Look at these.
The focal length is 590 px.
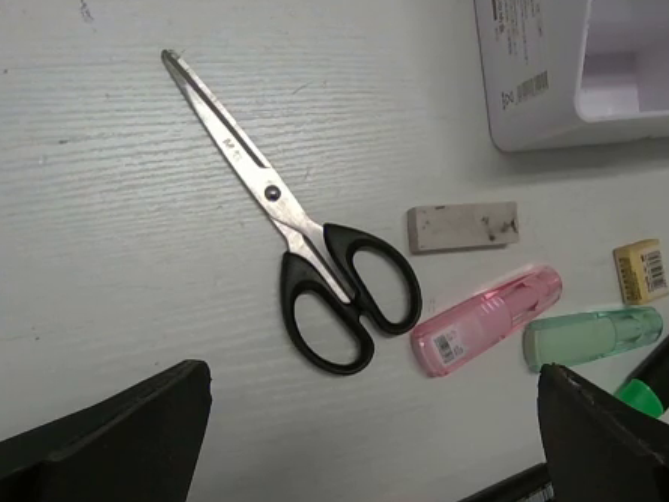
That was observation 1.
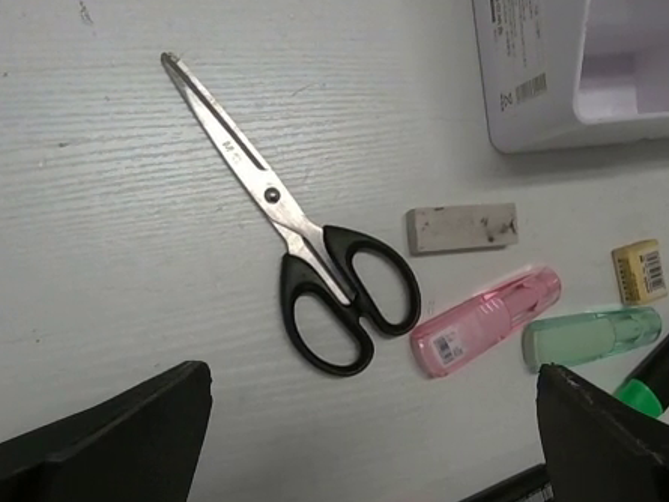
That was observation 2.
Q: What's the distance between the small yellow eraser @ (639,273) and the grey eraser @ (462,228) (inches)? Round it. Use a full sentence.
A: The direct distance between the small yellow eraser @ (639,273) and the grey eraser @ (462,228) works out to 4 in.
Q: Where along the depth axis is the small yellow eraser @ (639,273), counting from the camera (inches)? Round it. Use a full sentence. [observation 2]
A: From where the picture was taken, the small yellow eraser @ (639,273) is about 12 in away.
